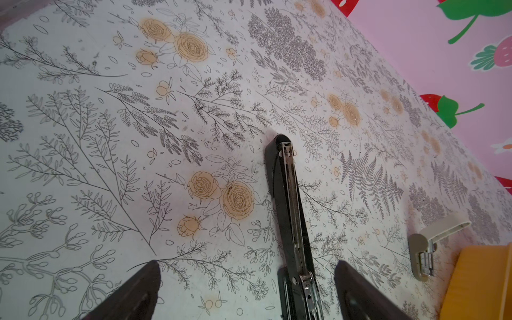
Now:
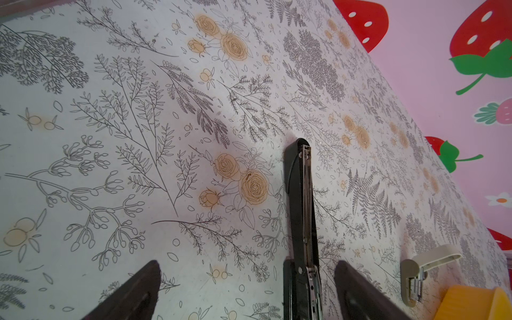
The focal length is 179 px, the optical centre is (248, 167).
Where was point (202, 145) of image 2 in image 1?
[171, 169]
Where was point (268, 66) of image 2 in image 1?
[234, 60]
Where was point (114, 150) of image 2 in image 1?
[70, 201]
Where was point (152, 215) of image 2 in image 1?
[126, 261]
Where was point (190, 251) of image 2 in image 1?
[176, 289]
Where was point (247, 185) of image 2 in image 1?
[230, 200]
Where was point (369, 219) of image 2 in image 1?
[369, 201]
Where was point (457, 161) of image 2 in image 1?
[457, 114]
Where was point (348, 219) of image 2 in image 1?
[346, 207]
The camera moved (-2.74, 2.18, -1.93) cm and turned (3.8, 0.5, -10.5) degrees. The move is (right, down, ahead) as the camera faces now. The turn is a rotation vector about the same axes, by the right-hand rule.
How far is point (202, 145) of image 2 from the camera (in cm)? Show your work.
Match in image 1: (171, 169)
Lens distortion: small
Without the rotation = (171, 169) rotated by (-3.8, -0.5, 10.5) degrees = (169, 167)
Shift in x = 169 − 202 = -33 px
Pixels from centre = 169 − 248 = -79 px
Depth = (focal length × move right − pixels from centre × move ahead) / shift = (179 × (-2.74) − (-79) × (-1.93)) / (-33) = (-490.46 − 152.47) / (-33) = -642.93 / (-33) = 19.5 cm
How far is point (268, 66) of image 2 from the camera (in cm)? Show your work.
Match in image 1: (234, 60)
Lens distortion: small, but non-square pixels can throw off triangulation
Depth by eye ≈ 27.2 cm
